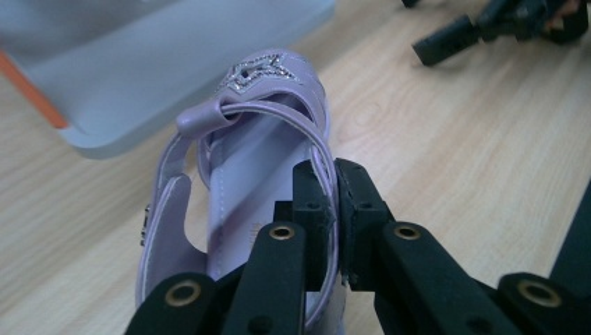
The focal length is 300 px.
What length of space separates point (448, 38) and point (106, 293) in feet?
0.856

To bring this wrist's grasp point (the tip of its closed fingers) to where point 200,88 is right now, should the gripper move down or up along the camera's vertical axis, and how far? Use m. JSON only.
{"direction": "up", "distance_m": 0.060}

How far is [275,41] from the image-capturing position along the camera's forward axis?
23.7 cm

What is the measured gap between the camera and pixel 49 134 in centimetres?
19.2

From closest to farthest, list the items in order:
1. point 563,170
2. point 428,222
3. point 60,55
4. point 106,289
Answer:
point 106,289 → point 428,222 → point 563,170 → point 60,55

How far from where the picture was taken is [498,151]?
196mm

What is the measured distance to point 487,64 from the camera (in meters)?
0.242

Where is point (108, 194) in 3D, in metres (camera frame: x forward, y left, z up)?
(0.171, 0.106, -0.016)

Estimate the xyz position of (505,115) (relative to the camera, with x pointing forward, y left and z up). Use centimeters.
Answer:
(21.3, -15.1, 3.7)

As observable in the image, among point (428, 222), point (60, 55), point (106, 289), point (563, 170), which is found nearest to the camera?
point (106, 289)

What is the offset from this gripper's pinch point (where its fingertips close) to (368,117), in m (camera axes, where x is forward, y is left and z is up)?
(0.094, -0.040, 0.040)

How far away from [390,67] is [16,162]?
26.1cm

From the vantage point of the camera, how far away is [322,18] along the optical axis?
263 millimetres

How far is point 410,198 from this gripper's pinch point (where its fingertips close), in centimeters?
8.5

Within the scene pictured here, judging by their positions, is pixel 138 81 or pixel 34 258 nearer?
pixel 34 258

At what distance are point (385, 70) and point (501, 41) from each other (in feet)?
0.384

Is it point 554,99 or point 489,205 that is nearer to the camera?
point 489,205

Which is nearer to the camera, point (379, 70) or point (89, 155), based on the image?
point (89, 155)

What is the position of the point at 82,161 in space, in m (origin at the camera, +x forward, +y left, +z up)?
(0.182, 0.129, 0.003)

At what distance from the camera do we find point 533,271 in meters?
0.155

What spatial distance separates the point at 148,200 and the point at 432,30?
10.49 inches

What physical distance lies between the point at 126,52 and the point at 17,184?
0.115 metres

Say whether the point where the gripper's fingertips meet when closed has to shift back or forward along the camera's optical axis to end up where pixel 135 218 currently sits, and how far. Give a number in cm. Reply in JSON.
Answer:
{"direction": "forward", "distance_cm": 5.2}

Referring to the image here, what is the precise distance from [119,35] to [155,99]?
0.083 metres

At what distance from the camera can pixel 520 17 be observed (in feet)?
0.614

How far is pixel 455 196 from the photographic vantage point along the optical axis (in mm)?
177

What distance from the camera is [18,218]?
0.531ft
